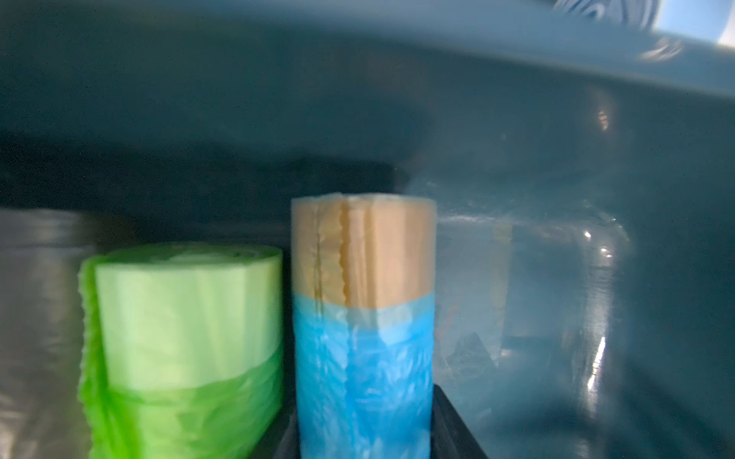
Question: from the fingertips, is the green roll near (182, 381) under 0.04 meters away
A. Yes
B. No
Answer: B

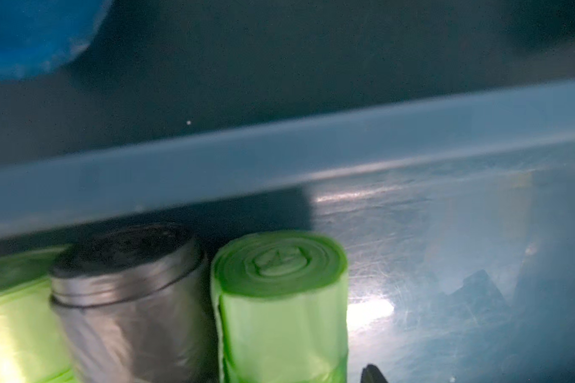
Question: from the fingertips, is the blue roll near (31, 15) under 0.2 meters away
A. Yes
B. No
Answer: A

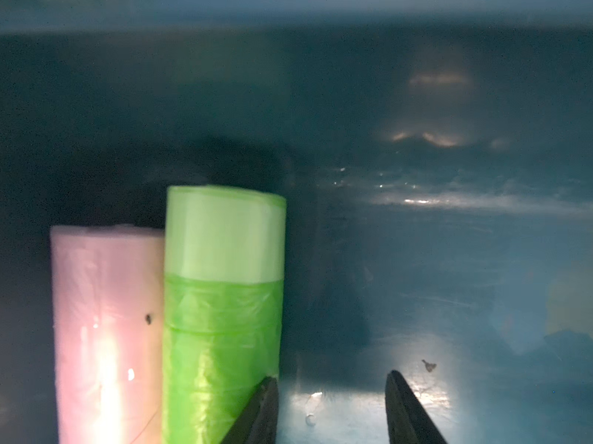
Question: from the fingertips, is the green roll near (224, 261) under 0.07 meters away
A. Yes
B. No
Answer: A

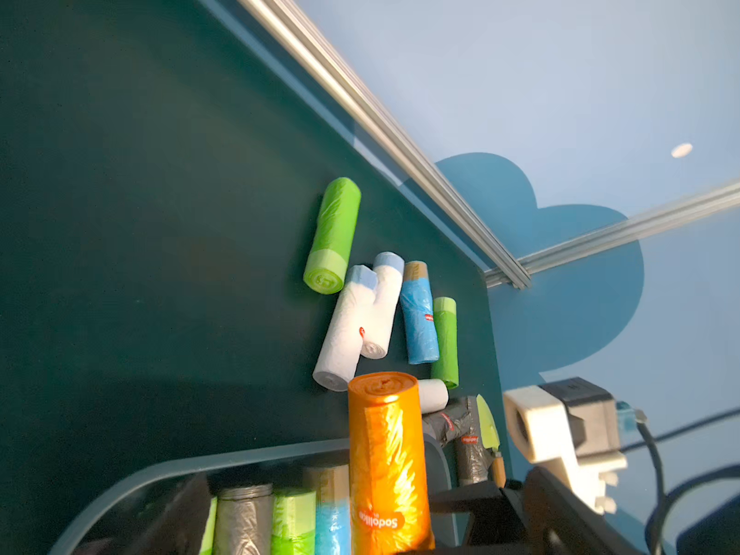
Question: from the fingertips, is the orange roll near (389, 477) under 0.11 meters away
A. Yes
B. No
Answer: A

